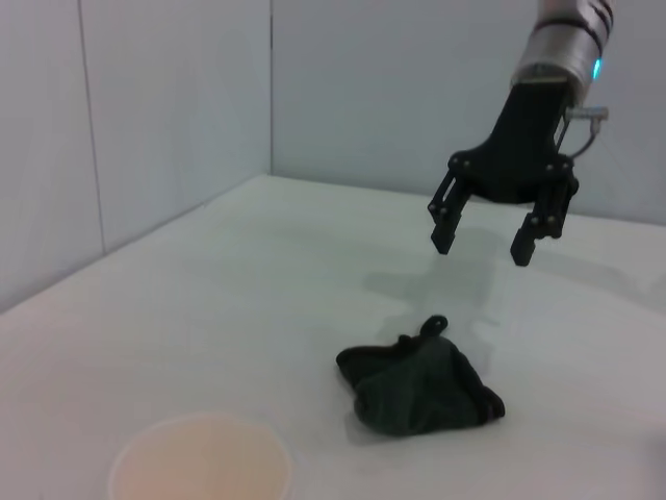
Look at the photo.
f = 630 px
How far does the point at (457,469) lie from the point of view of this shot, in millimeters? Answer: approx. 388 millimeters
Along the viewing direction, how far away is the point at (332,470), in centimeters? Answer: approx. 38.1 centimeters
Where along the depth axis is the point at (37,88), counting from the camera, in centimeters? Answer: approx. 54.1 centimeters
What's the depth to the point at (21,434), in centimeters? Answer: approx. 39.7 centimeters
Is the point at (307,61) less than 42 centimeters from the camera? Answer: nope
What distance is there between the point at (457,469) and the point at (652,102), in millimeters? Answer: approx. 628 millimeters
